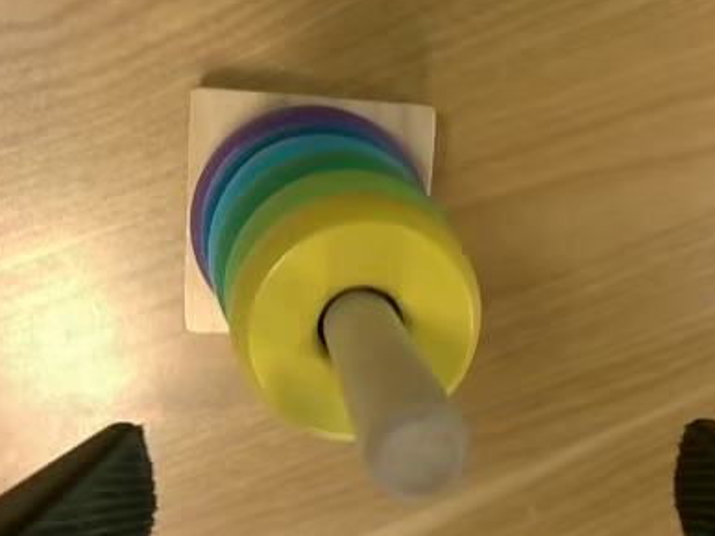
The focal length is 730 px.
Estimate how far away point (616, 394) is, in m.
0.315
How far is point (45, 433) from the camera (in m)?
0.265
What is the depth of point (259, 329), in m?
0.133
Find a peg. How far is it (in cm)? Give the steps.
Location: (387, 372)
Opposite edges: (348, 413), (432, 371)
Size in the image = sqrt((432 - 348)^2 + (413 - 371)^2) = 94 px
True size ≈ 1.4 cm
Depth = focal length * true size / size in the image = 730 * 1.4 / 94 = 10.9 cm
